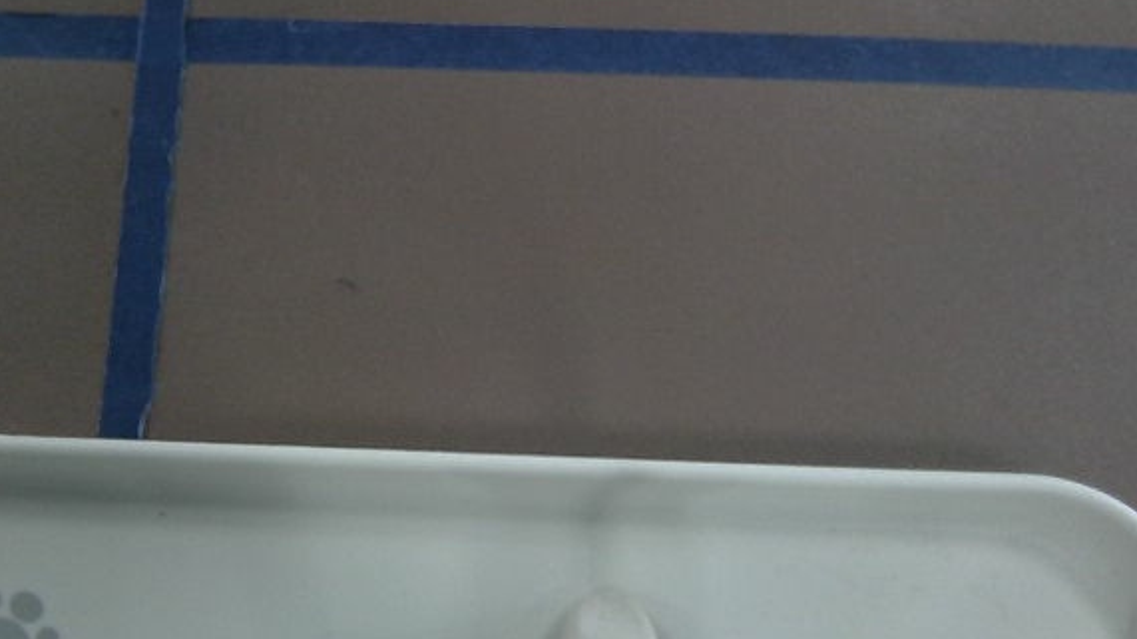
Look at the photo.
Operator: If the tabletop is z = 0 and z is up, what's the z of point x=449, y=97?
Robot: around 0.0cm
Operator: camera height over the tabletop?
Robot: around 17.7cm
